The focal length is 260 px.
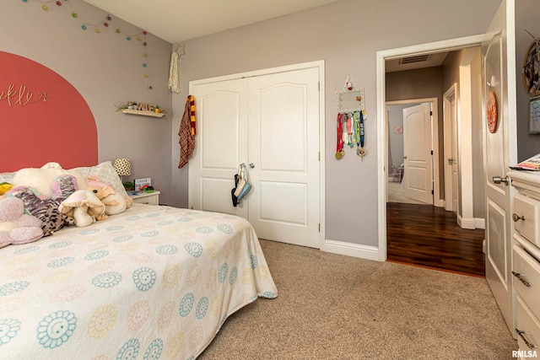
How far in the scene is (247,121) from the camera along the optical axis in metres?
3.25

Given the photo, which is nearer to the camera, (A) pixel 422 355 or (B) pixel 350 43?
(A) pixel 422 355

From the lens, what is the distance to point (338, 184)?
277 cm

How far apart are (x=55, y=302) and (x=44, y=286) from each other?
0.12 m

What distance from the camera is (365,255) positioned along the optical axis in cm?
263

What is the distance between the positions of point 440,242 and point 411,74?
11.3ft

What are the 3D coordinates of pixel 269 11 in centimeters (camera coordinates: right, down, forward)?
(0, -190, 288)

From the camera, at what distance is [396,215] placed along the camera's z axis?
454 centimetres

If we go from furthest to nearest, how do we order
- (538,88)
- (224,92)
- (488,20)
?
(224,92)
(488,20)
(538,88)

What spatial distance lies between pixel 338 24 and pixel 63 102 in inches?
114

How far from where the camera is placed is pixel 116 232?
1.46m

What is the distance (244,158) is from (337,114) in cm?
126

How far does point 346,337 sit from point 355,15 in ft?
9.43

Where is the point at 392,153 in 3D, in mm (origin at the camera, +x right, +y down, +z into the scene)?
(4163, -916, 8656)

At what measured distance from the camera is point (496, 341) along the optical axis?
1.43m

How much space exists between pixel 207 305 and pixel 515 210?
1.61 meters

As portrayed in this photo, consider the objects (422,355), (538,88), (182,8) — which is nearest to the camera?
(422,355)

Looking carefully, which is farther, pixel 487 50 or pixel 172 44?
pixel 172 44

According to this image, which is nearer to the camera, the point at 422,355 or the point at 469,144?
the point at 422,355

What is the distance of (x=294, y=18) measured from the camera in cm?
290

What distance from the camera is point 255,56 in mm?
3152

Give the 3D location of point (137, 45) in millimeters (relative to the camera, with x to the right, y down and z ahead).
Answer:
(-1650, -1687, 3189)

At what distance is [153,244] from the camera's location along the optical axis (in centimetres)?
127
